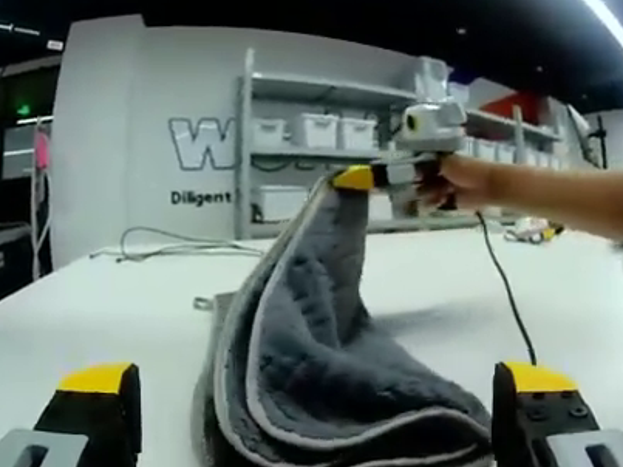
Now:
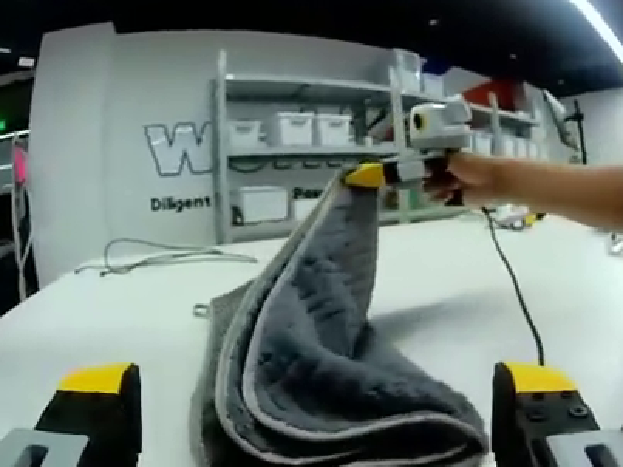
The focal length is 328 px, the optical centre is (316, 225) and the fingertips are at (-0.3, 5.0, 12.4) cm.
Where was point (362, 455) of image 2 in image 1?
[372, 450]
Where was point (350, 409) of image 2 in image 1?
[362, 411]
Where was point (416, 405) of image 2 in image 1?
[430, 403]
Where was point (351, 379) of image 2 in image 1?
[363, 381]
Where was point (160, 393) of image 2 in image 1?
[162, 388]
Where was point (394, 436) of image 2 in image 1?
[409, 434]
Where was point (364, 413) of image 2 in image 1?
[376, 414]
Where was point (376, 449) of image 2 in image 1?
[387, 444]
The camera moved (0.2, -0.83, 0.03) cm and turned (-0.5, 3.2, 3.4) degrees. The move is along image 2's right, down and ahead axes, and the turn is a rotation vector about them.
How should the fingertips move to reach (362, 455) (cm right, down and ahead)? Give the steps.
In image 1: (372, 450)
Lens distortion: too large to triangulate
Estimated depth ~ 14.9 cm
Right of the camera ~ 2.6 cm
Down from the camera ~ 12.9 cm
From the fingertips = (right, down, depth) - fingertips = (2.6, 12.9, 14.9) - (-0.3, 5.0, 12.4) = (2.9, 7.9, 2.5) cm
Between the fingers? no
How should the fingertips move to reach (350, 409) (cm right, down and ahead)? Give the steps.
In image 1: (362, 411)
Lens distortion: too large to triangulate
Estimated depth ~ 18.6 cm
Right of the camera ~ 2.2 cm
Down from the camera ~ 11.8 cm
From the fingertips = (right, down, depth) - fingertips = (2.2, 11.8, 18.6) - (-0.3, 5.0, 12.4) = (2.5, 6.8, 6.2) cm
Between the fingers? no
